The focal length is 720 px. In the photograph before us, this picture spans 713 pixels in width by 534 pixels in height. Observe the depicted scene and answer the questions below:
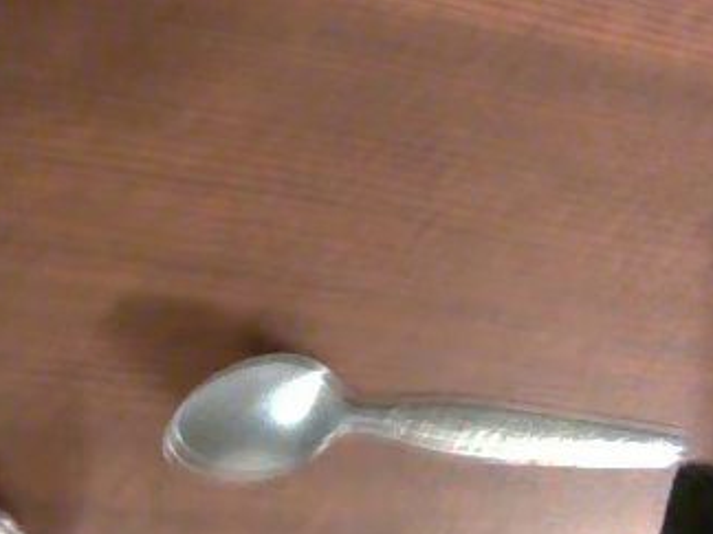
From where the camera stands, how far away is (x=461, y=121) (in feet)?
0.588

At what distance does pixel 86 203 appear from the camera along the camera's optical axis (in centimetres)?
16.9

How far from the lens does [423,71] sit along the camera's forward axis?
0.177m

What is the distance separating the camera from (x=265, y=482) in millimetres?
178

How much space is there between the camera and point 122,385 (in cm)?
17.2

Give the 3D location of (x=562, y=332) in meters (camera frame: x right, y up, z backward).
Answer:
(0.053, -0.017, -0.186)

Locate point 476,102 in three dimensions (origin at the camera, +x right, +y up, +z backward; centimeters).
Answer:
(3.0, 4.1, -17.9)

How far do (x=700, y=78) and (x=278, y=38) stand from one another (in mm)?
109

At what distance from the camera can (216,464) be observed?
0.169 meters

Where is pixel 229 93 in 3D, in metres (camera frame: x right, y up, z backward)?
(-0.031, 0.042, -0.172)

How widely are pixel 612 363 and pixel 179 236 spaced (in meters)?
0.115

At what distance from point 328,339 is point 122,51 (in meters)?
0.086

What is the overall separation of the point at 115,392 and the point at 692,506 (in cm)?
12.9

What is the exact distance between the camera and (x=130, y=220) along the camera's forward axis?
0.560 feet

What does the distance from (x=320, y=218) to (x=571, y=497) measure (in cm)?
9.8

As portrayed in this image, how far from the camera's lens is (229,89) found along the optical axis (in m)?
0.172

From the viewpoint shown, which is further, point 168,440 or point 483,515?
point 483,515

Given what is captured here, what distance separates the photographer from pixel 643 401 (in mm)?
189
